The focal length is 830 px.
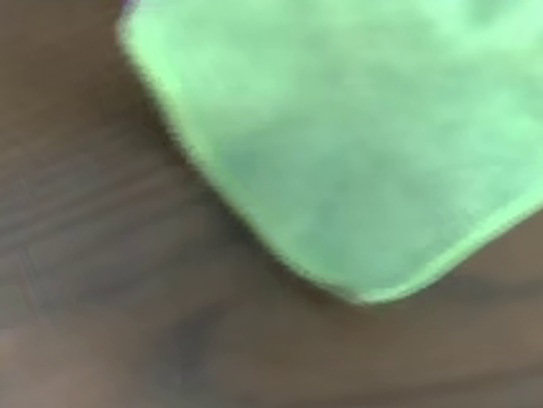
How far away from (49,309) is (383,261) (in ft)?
0.337

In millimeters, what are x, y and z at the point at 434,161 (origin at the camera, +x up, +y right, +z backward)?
(13, 51, -275)

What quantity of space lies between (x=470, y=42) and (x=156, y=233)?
0.115 m

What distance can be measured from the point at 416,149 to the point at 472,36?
3.8cm

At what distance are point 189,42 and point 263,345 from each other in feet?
0.304

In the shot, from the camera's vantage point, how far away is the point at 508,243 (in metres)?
0.271

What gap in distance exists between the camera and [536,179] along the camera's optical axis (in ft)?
0.909

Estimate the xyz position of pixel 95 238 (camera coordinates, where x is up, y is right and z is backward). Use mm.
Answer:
(-11, -55, -253)

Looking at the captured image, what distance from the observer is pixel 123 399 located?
23.8 cm

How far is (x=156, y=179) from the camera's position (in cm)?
26.2

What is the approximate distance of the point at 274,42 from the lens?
261 millimetres

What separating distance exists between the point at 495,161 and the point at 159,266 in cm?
11.3

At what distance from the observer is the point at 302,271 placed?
0.249 m

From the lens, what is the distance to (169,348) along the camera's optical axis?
24.5 centimetres

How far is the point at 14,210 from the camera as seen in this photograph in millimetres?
252

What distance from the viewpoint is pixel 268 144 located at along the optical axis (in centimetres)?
26.7

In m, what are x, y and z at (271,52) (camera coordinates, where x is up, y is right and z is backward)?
(0.046, -0.001, -0.261)
